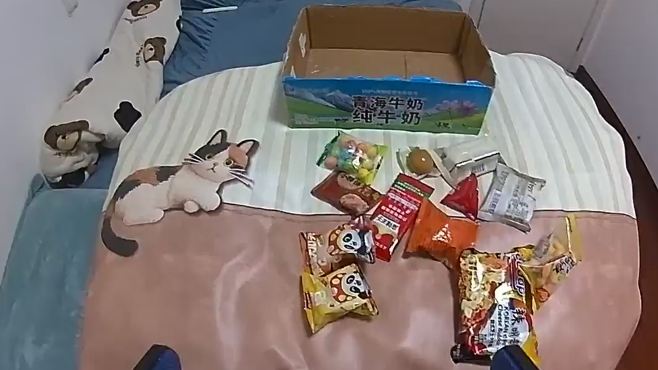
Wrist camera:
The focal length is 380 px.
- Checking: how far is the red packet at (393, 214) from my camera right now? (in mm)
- about 460 mm
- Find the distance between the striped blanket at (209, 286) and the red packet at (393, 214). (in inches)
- about 9.5 in
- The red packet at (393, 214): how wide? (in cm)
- about 5.1 cm
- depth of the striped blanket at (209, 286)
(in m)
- about 0.435 m
